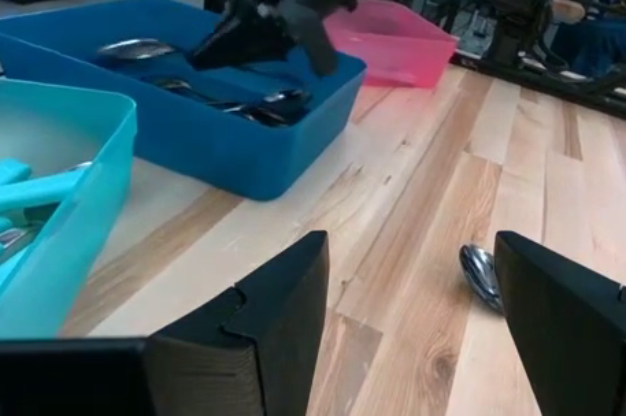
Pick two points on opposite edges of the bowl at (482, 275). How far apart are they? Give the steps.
Actual size ≈ 4.0 cm
Opposite edges: (473, 243), (485, 304)
Size in the image = √((485 - 473)² + (304 - 243)²) = 62 px
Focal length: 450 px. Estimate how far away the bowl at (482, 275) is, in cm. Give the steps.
Depth = focal length · actual size / size in the image = 450 · 4.0 / 62 = 29.0 cm
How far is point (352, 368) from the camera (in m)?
0.23
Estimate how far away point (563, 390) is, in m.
0.08
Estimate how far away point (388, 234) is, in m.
0.32
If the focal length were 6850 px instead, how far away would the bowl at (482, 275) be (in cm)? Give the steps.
Depth = focal length · actual size / size in the image = 6850 · 4.0 / 62 = 441.9 cm
